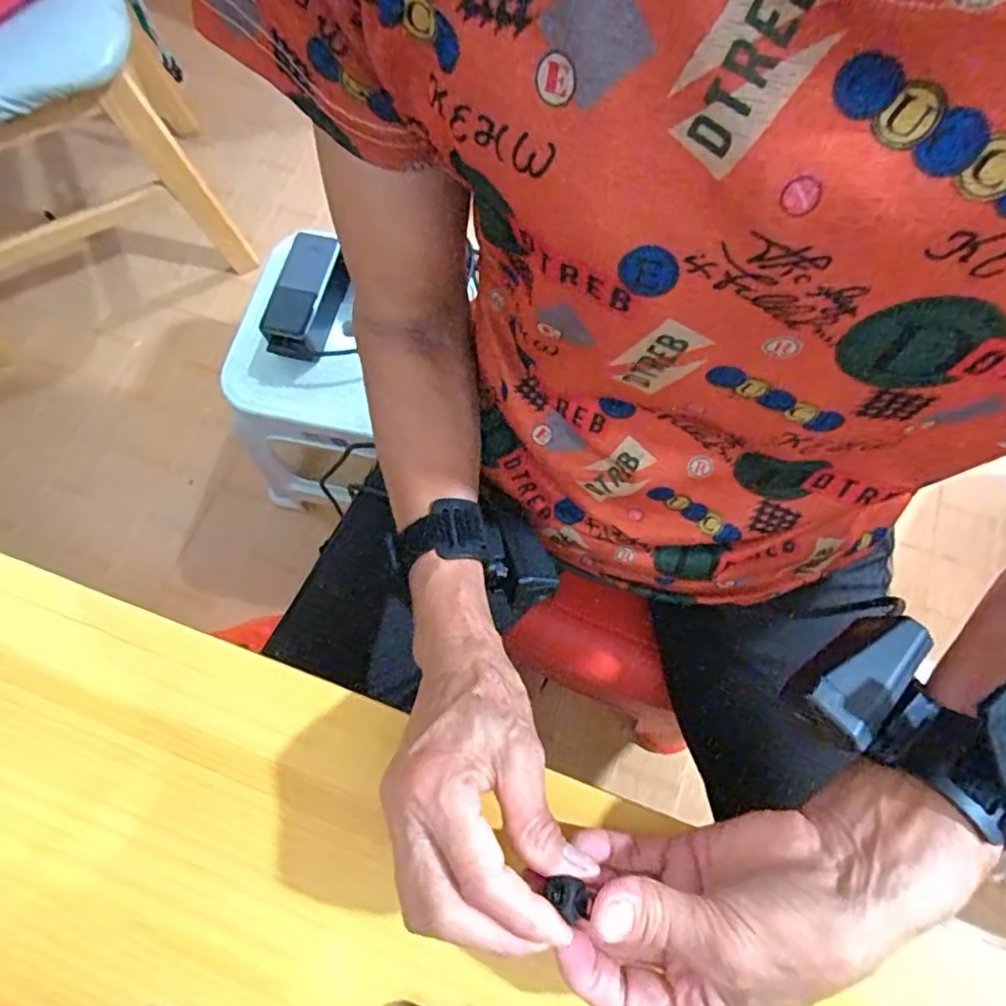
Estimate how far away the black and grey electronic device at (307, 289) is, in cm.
63.2
